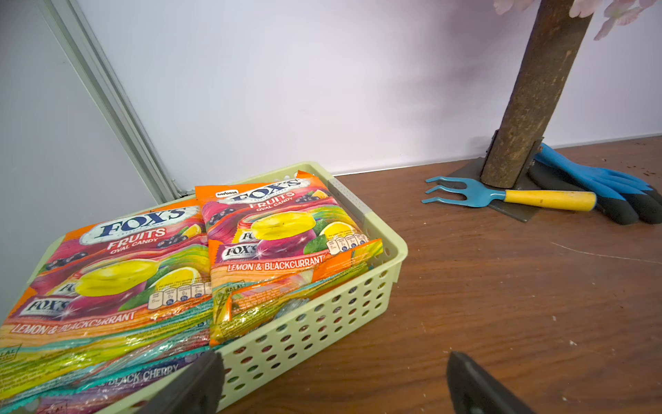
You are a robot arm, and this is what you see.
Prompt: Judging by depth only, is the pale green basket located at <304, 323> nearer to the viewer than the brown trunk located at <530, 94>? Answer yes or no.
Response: yes

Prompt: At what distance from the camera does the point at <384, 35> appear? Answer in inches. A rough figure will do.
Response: about 15 inches

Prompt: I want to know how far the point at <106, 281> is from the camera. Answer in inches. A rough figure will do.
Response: about 7 inches

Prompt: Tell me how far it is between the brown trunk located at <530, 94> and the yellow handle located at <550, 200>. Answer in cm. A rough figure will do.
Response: about 14 centimeters

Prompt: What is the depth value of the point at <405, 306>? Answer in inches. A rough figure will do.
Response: about 10 inches

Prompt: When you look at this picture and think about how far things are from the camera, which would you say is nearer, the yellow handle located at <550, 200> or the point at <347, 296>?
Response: the point at <347, 296>

